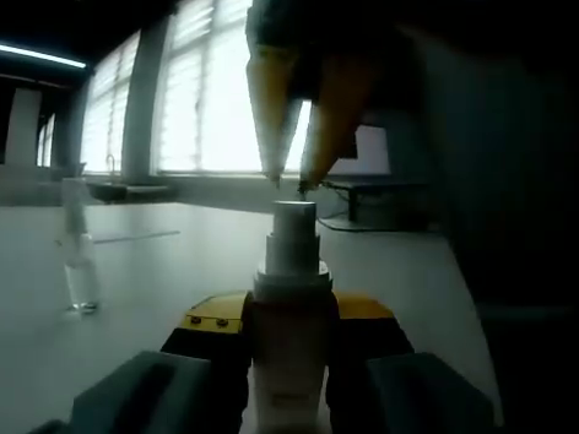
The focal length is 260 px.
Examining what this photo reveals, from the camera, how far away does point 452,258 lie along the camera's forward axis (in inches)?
13.74

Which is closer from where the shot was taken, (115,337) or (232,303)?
(232,303)

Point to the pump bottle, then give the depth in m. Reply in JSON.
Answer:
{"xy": [293, 351], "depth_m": 0.096}

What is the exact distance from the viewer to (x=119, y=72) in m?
2.393

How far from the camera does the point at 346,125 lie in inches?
3.55

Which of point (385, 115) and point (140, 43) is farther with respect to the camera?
point (140, 43)

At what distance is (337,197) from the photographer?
3.861ft

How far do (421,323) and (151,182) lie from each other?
224.3cm

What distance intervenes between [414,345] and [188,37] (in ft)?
8.343

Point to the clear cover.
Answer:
(80, 265)

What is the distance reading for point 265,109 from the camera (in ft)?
0.293

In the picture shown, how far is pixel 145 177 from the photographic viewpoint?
202.9cm

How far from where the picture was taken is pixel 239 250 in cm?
45.2

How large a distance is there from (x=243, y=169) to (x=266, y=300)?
1566mm

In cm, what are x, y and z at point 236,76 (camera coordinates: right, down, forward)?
(-36.5, -95.7, 156.5)

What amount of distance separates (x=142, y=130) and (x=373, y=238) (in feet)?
7.564

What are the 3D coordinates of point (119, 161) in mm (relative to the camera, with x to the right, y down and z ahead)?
(-1834, -543, 2315)

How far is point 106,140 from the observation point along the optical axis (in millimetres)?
2511
